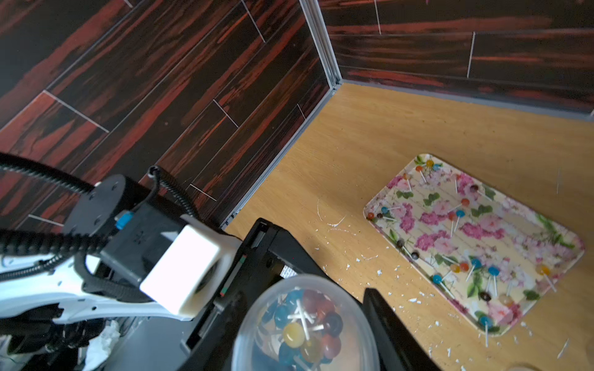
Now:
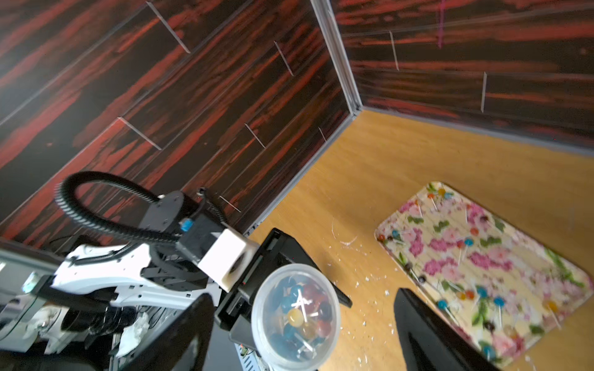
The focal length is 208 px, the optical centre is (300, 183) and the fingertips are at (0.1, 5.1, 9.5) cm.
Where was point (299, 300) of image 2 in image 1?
[297, 311]
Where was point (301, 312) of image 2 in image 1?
[301, 326]
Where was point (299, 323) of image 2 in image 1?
[300, 342]
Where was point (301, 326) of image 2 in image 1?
[301, 346]
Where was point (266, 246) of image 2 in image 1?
[250, 243]
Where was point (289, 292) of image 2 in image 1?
[284, 299]
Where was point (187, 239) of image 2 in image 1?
[119, 246]
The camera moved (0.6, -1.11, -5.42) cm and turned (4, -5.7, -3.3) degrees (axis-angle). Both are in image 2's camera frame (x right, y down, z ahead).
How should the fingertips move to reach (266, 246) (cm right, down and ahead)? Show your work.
Same point in image 1: (250, 243)
Lens distortion: small
With the camera's turn undone = (250, 243) rotated by (-4, 5.7, 3.3) degrees = (267, 255)
Disparity in y = 255 - 246 = 9 px, too small to triangulate
Depth by eye ≈ 23.2 cm
Right of the camera ≈ -3.8 cm
Down from the camera ≈ 6.6 cm
Offset = (right, down, depth) - fingertips = (-3.8, 6.6, 23.2) - (0.1, 5.1, 9.5) = (-3.9, 1.5, 13.7) cm
Between the fingers? no
